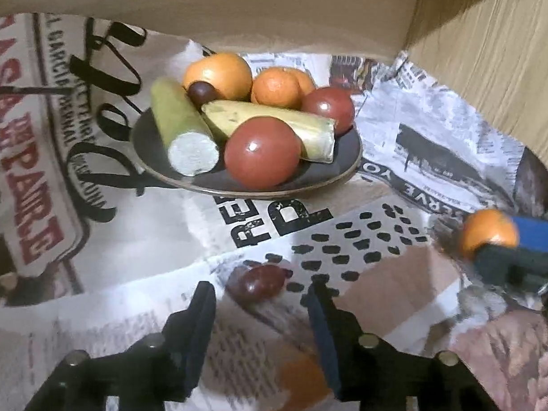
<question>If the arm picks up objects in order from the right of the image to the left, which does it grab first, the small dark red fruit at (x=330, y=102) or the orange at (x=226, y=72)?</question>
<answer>The small dark red fruit</answer>
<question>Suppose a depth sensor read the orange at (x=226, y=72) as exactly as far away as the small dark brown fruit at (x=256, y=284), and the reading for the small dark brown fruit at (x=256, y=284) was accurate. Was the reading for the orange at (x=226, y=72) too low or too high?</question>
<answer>Too low</answer>
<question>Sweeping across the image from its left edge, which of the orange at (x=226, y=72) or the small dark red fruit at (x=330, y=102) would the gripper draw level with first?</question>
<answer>The orange</answer>
